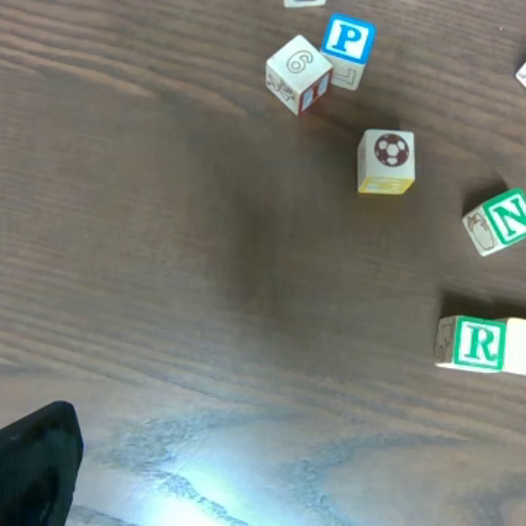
**If a horizontal line swept up the image from its bottom edge, which would it touch first, the pale yellow-faced cube @ (386, 146) or the blue-lettered cube @ (351, 34)?**
The pale yellow-faced cube

**If this image were a map with north pointing down, which of the blue-lettered cube @ (351, 34) or the pale yellow-faced cube @ (386, 146) would lie further north?**
The pale yellow-faced cube

**Does moving the pale yellow-faced cube @ (386, 146) to the image centre require increasing its x-coordinate?**
No

